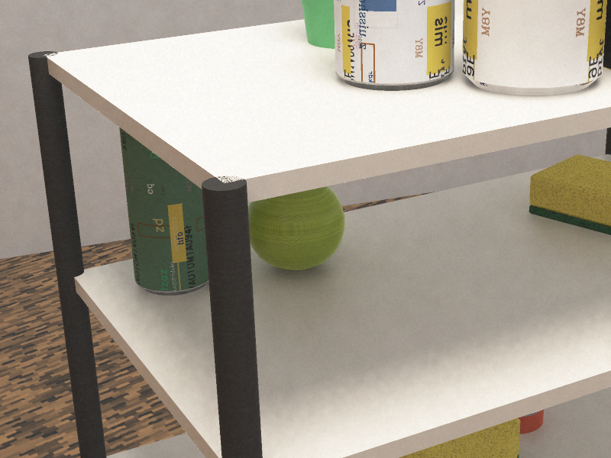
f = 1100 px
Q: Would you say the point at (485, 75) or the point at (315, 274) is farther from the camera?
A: The point at (315, 274).
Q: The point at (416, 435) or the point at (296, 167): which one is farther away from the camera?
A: The point at (416, 435).
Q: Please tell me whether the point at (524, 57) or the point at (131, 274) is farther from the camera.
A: The point at (131, 274).
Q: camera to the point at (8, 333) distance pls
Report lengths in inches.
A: 145.5 inches.
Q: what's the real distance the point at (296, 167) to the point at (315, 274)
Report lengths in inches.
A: 10.8 inches.
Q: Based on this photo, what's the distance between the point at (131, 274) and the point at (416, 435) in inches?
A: 10.8 inches.
